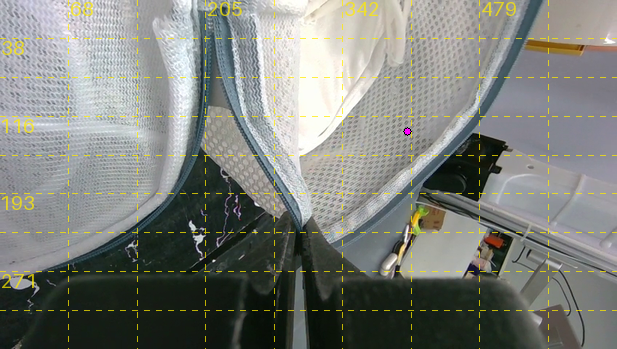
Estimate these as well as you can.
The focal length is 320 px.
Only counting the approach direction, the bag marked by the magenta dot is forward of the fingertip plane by 66 mm.
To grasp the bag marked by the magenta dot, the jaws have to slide right.
